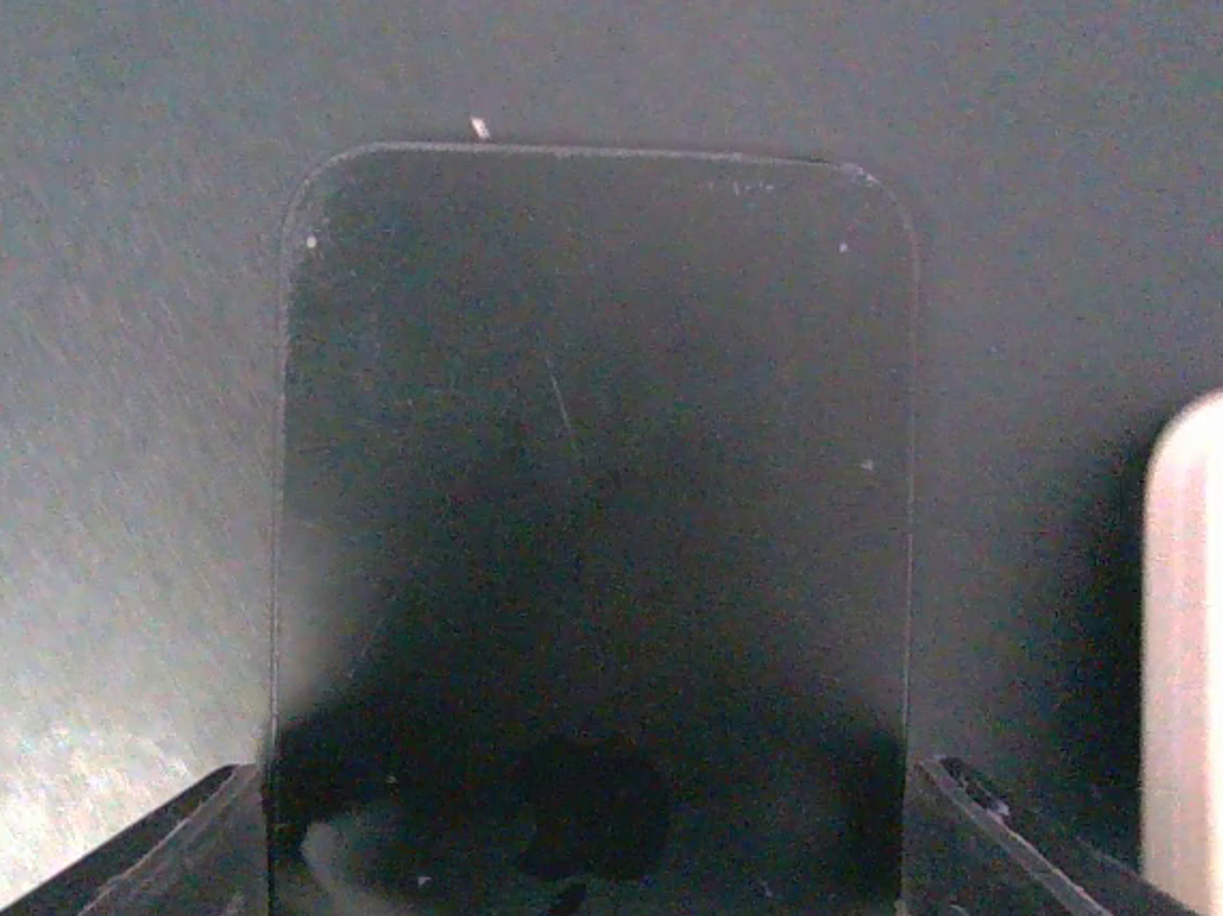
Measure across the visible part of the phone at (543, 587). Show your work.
Actual size: about 7.2 cm
Edges: (273, 577), (910, 602)
Size in pixels = sqrt((910 - 273)^2 + (602 - 577)^2) = 637 px
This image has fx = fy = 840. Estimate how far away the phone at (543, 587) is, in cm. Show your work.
Distance = focal length * actual size / size in pixels = 840 * 7.2 / 637 = 9.5 cm
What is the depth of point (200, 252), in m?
0.10
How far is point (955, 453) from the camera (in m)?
0.10
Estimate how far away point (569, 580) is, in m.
0.09
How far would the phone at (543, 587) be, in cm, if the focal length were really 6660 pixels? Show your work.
Distance = focal length * actual size / size in pixels = 6660 * 7.2 / 637 = 75.3 cm
